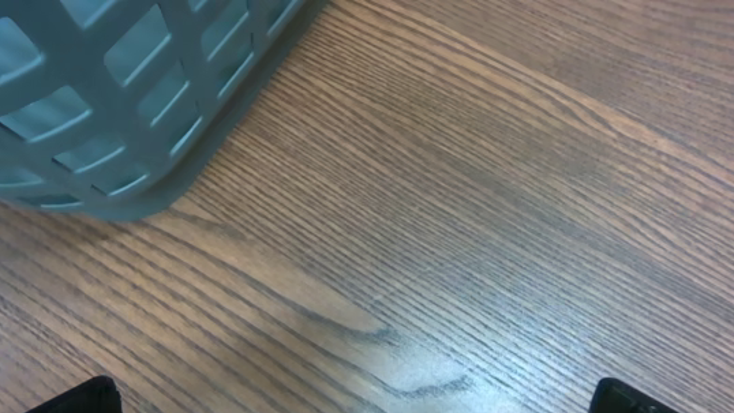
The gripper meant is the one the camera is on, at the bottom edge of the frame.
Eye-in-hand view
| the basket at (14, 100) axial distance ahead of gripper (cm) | 3.7 |
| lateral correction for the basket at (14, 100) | left |
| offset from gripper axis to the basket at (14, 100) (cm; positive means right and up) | (-7.8, 5.8) |
